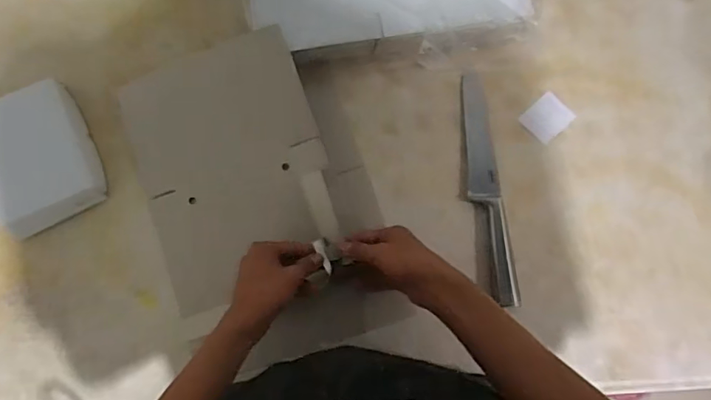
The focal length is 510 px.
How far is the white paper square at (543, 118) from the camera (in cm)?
67.4
